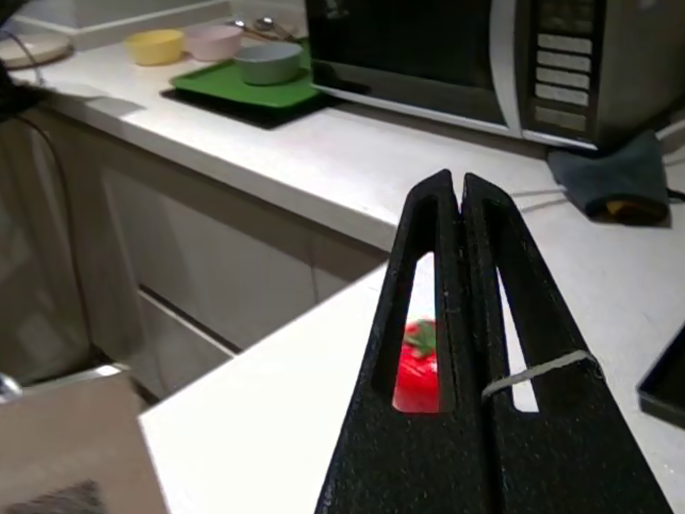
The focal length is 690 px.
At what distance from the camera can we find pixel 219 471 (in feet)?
1.551

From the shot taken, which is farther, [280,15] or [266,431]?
[280,15]

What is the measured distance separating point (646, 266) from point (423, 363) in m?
0.293

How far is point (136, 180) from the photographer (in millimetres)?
1184

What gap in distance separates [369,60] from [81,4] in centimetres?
79.5

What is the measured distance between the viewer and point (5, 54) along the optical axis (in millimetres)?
1381

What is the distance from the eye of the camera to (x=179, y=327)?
1352 mm

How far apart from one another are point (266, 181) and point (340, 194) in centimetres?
11.3

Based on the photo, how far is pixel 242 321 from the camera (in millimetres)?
1137

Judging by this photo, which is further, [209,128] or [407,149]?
[209,128]

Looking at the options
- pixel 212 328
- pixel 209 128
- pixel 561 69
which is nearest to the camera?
pixel 561 69

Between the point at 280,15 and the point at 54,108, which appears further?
the point at 280,15

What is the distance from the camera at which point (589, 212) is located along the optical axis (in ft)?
2.311

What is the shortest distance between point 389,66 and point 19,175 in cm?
100.1

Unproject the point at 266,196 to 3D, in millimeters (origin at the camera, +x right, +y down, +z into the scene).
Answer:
(-92, -75, 878)

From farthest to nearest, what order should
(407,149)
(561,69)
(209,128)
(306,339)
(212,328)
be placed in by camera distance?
(212,328) → (209,128) → (407,149) → (561,69) → (306,339)

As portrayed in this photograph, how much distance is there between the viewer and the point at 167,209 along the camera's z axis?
115.4 centimetres

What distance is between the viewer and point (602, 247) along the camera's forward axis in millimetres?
656

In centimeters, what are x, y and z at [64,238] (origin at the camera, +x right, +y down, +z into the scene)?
(-60.5, -4.2, 157.4)

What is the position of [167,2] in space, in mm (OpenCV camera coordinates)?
(-386, -568, 1568)

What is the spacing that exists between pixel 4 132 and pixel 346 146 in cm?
92.6

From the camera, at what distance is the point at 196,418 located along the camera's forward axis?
20.35 inches

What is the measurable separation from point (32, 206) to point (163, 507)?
1.378m
